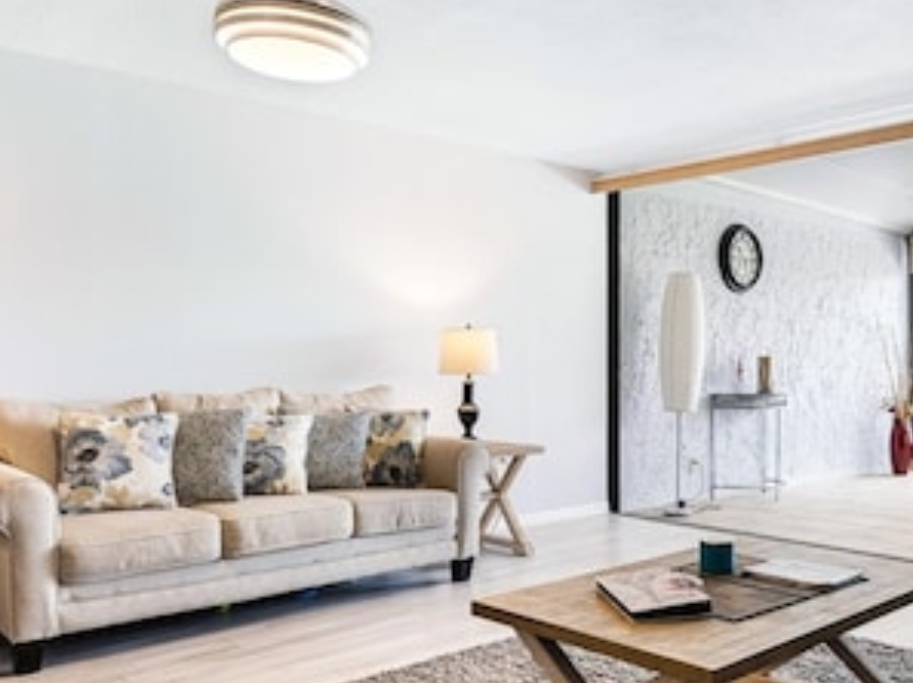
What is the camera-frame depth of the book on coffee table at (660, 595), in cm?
211.7
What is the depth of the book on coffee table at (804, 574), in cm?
238.6
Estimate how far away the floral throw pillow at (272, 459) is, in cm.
389.8
